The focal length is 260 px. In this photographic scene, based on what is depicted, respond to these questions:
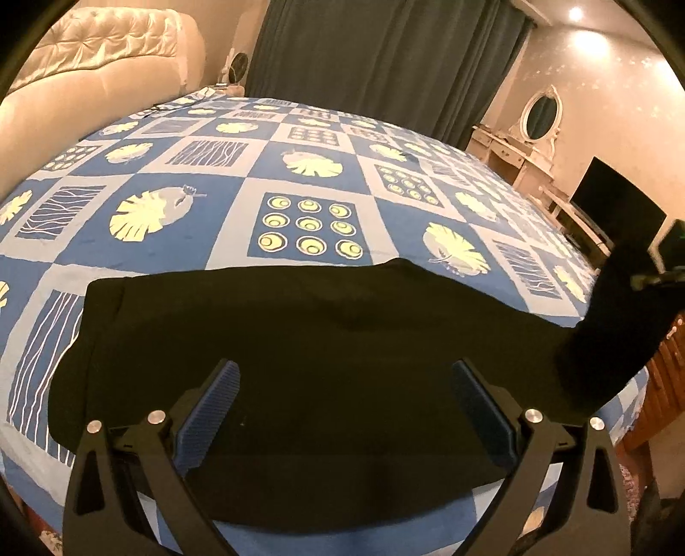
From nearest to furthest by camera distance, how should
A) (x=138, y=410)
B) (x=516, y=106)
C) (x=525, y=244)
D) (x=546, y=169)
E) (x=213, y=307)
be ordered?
1. (x=138, y=410)
2. (x=213, y=307)
3. (x=525, y=244)
4. (x=546, y=169)
5. (x=516, y=106)

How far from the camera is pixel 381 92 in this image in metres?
2.204

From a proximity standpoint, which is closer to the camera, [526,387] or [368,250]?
[526,387]

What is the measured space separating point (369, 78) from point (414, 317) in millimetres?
2870

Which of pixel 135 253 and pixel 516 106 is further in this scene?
pixel 516 106

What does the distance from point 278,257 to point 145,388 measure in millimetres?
186

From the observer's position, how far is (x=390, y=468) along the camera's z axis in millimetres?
139

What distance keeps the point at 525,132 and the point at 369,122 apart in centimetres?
227.2

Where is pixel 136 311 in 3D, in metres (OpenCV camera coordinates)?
(-0.156, 0.019, 0.150)

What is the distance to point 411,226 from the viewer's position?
1.330ft

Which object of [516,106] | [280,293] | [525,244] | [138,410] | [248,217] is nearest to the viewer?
[138,410]

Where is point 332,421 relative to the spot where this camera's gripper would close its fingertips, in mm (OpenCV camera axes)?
(-7, 49, 16)

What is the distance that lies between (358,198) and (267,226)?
183 millimetres

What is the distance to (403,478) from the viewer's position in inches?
5.26

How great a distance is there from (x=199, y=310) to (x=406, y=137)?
48.58 inches

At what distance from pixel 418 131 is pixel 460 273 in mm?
2906

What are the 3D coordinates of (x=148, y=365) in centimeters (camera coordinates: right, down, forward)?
(-12.8, 5.1, 13.0)

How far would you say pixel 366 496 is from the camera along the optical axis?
0.121 m

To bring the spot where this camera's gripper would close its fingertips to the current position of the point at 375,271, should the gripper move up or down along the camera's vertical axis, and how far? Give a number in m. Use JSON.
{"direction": "up", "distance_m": 0.050}

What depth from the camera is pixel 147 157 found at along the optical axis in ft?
1.232

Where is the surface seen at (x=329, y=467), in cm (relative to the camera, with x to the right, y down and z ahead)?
(-1.0, 11.2, 13.4)

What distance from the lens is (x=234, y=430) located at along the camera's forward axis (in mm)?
130

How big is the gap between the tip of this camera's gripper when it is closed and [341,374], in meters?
0.049

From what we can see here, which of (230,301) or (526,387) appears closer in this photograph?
(230,301)

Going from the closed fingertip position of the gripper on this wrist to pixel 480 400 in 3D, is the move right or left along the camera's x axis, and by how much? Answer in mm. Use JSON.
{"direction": "right", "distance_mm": 49}

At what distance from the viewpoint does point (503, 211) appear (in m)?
0.675

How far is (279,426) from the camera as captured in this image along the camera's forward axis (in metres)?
0.135
